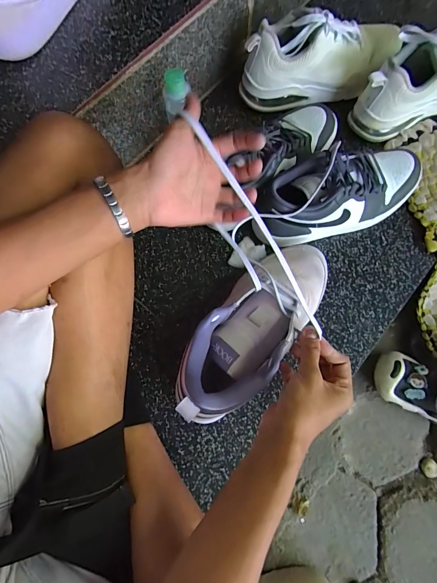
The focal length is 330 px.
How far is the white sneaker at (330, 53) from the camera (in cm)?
56.2
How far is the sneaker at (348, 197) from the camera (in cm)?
49.9
